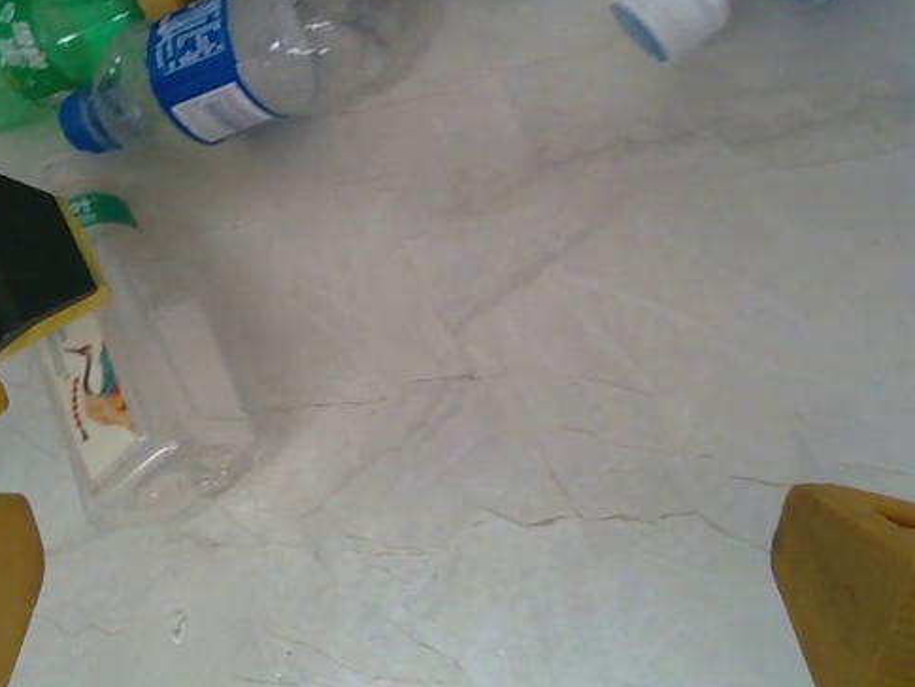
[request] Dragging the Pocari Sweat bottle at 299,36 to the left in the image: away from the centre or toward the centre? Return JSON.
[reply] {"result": "away from the centre"}
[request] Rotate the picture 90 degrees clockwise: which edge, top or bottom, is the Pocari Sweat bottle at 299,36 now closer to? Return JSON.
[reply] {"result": "top"}
